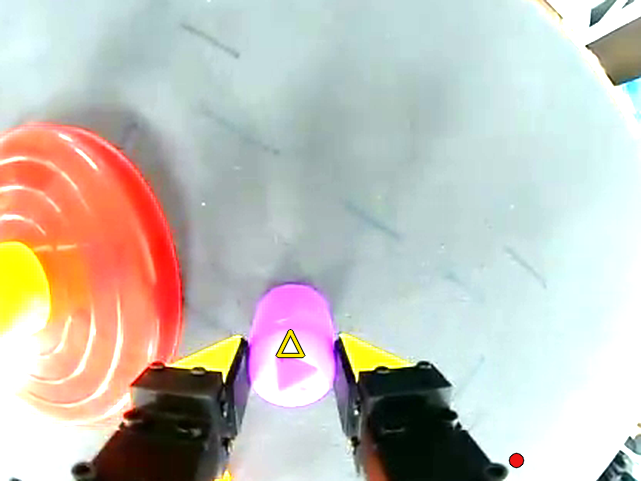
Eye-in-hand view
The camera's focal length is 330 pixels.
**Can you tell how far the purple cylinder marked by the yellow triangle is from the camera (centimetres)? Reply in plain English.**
Estimated at 9.3 centimetres.

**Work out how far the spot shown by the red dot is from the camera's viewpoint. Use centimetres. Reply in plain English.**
It's about 18.2 centimetres away.

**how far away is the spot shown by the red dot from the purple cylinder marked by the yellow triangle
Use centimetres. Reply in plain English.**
I get 24.2 centimetres.

